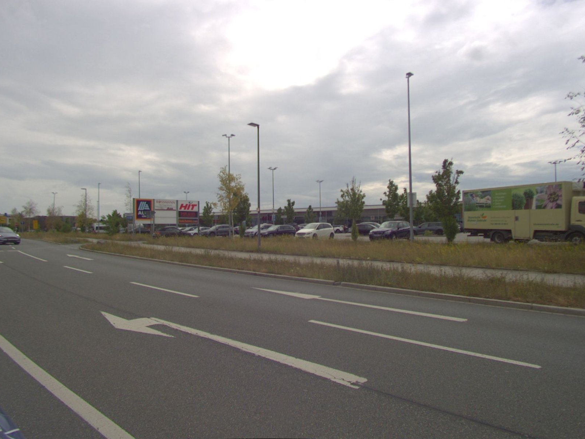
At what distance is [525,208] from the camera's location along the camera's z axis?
21621 millimetres

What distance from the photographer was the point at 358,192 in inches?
1000

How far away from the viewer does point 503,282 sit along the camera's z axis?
32.1 ft

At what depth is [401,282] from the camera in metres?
9.71

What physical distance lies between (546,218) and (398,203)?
62.9ft

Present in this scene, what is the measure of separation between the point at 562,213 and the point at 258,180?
16.0 m

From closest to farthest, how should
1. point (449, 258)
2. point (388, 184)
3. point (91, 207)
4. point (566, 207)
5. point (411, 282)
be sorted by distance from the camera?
point (411, 282)
point (449, 258)
point (566, 207)
point (388, 184)
point (91, 207)

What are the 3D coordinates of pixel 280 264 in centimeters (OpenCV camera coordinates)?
(-47, 169, 1411)

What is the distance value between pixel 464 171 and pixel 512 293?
14.7 metres

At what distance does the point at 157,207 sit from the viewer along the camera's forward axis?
1616 inches

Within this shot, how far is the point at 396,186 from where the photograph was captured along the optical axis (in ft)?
131

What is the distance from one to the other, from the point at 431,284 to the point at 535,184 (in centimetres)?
1603

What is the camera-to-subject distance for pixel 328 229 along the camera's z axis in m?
33.1

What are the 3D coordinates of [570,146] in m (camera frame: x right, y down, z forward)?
(9.86, -2.51, 13.58)

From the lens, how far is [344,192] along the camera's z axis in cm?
2591

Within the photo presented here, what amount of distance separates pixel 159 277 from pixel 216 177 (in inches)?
593

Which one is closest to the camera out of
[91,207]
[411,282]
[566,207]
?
[411,282]

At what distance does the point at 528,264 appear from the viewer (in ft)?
40.6

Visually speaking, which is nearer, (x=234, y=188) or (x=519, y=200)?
(x=519, y=200)

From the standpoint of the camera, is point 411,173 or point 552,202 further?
point 411,173

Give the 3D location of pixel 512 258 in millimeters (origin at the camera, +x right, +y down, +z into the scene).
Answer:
(7873, 1352, 13634)

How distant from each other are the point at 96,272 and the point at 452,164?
62.3 ft

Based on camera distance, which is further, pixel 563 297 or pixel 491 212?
pixel 491 212
